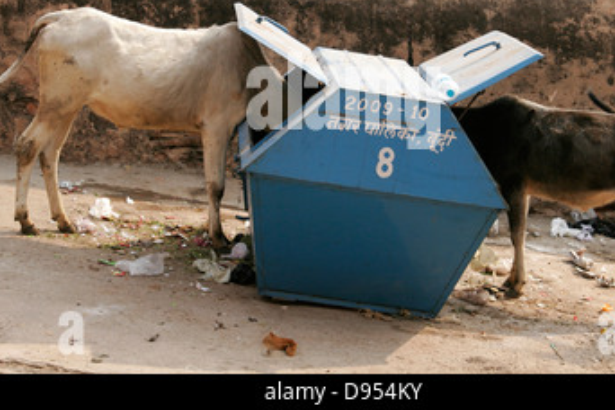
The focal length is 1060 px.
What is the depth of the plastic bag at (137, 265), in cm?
659.0
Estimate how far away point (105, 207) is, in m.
7.809
